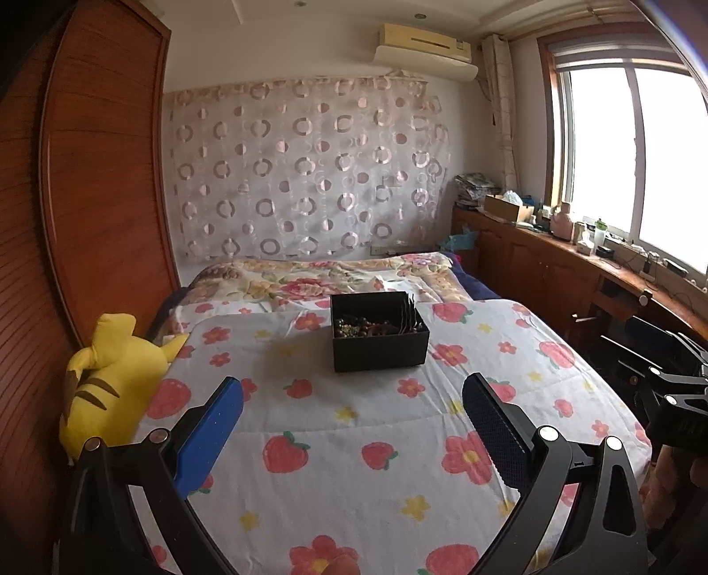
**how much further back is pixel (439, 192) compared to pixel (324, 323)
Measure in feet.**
5.4 ft

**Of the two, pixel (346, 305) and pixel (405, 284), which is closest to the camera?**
pixel (346, 305)

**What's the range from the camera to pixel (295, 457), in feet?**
0.8 ft

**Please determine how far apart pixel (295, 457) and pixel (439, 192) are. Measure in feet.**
7.6 ft

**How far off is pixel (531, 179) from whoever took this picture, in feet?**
5.5 ft

